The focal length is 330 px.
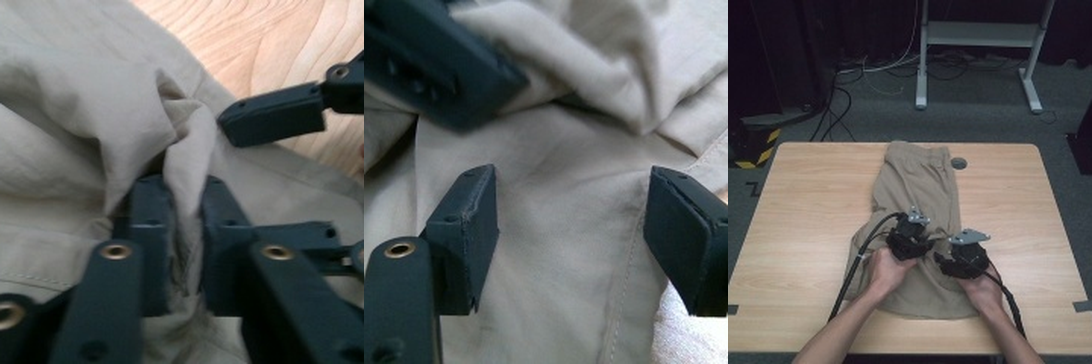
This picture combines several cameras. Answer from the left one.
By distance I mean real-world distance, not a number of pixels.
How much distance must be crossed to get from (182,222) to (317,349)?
1.98 inches

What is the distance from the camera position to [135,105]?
11.3 centimetres

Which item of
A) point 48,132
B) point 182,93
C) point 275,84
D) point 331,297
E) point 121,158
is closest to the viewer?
point 331,297

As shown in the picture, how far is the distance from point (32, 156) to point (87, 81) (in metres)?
0.034

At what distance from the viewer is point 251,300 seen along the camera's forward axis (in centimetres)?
7.3

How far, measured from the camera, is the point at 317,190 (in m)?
0.160

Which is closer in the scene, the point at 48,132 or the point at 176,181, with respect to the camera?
the point at 176,181

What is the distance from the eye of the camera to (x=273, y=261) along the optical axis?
0.229 feet

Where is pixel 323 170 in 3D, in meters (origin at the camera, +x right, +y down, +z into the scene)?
(0.067, -0.005, 0.165)

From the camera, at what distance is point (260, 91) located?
0.599 ft

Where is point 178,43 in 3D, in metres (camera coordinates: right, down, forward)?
(-0.002, -0.074, 0.177)

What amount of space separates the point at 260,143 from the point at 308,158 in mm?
31

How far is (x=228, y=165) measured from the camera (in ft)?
0.502

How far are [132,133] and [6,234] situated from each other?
5.7cm

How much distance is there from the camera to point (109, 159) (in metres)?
0.105

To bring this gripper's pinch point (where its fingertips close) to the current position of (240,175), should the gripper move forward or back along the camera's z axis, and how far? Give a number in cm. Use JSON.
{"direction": "forward", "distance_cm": 4.0}

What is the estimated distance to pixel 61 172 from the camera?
117 mm

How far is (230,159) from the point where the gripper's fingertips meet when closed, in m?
0.052

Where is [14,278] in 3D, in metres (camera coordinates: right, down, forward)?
(-0.053, 0.031, 0.099)

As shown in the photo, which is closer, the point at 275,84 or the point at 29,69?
the point at 29,69

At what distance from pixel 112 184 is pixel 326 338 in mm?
75

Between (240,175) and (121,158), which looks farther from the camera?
(240,175)

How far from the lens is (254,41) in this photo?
7.81 inches

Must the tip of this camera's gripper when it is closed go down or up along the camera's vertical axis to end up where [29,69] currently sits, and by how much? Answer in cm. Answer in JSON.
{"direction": "up", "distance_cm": 5.1}

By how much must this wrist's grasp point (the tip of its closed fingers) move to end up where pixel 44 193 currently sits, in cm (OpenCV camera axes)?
(-4.8, -0.3, 0.5)

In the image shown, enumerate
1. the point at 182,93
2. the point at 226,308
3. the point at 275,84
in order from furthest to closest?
the point at 275,84
the point at 182,93
the point at 226,308
